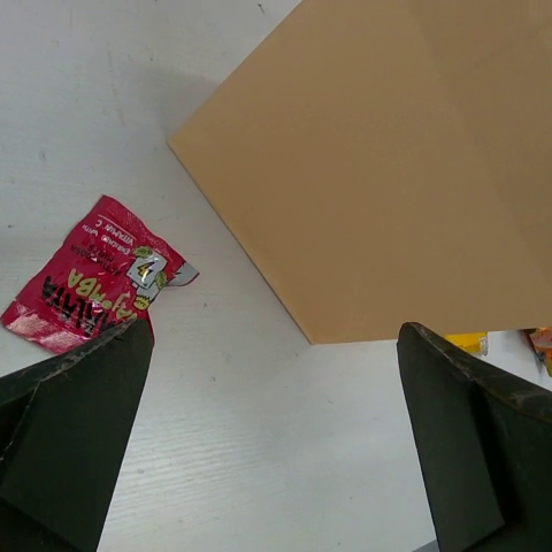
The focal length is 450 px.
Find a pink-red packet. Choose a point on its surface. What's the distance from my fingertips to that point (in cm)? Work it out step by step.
Where the fingertips would meet: pixel (271, 331), depth ≈ 14.9 cm
Pink-red packet: pixel (110, 267), depth ≈ 30.0 cm
Ahead = object depth − fingertip depth = 30.0 − 14.9 = 15.1 cm
Right of the fingertips ≈ -11.2 cm
Down from the fingertips ≈ -2.5 cm
Straight-line distance = √(ahead² + right² + down²) = √(15.1² + (-11.2)² + (-2.5)²) = 19.0 cm
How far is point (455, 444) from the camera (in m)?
0.097
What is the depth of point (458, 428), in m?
0.096
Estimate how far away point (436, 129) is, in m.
0.216
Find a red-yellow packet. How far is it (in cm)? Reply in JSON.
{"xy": [551, 344], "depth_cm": 59.9}
